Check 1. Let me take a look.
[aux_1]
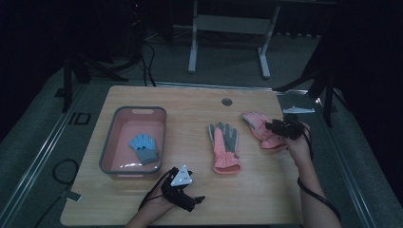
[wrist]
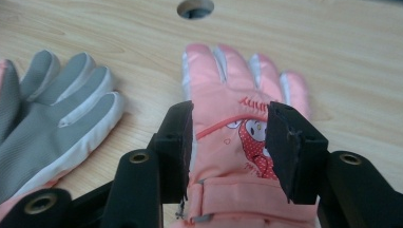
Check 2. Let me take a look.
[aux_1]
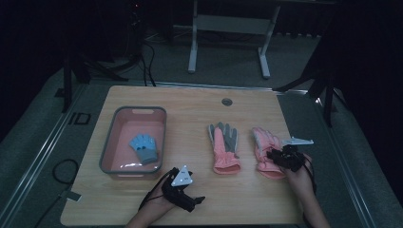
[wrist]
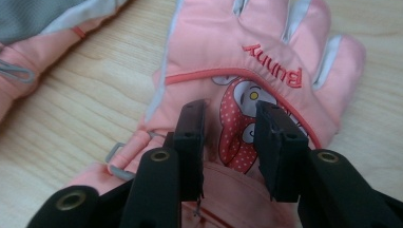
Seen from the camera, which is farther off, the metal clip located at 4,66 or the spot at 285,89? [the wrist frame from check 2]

The metal clip located at 4,66.

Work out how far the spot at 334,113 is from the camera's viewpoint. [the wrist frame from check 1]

19.6cm.

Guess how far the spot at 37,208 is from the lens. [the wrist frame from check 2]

12.6cm.

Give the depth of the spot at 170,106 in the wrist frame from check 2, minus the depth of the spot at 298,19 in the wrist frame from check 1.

-15.0cm.

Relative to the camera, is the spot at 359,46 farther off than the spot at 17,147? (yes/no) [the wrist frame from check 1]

Yes.

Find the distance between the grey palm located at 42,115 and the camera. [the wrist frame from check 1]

19.1cm.

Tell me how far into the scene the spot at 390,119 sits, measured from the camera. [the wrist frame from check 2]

12.7cm.

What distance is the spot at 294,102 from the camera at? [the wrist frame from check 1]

17.9cm.

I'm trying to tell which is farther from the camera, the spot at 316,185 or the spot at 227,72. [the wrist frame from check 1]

The spot at 227,72.

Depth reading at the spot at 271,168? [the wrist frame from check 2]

7.9cm.

